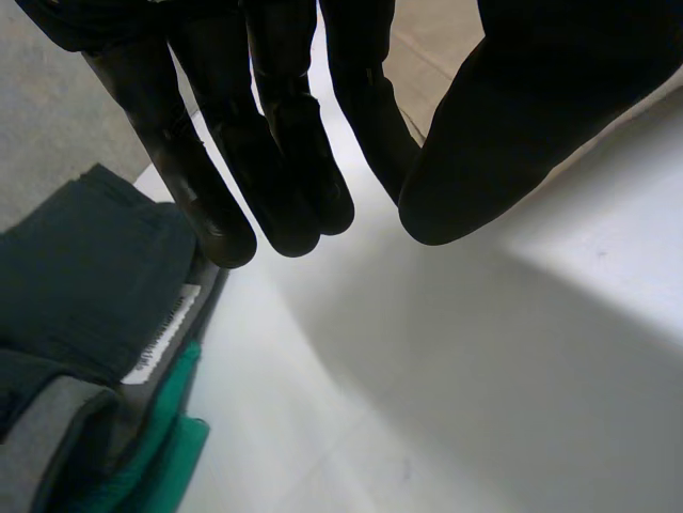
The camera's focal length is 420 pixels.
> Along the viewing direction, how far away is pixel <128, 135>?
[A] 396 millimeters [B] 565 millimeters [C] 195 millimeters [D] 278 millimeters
[B]
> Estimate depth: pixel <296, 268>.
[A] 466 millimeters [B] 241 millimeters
[B]
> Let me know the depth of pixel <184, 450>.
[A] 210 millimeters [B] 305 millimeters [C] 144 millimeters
[A]
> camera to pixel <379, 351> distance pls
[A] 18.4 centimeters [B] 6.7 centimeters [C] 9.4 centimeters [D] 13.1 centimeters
[A]
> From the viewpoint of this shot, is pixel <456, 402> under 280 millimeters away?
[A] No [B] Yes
[B]
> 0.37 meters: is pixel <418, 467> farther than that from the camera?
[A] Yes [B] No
[B]
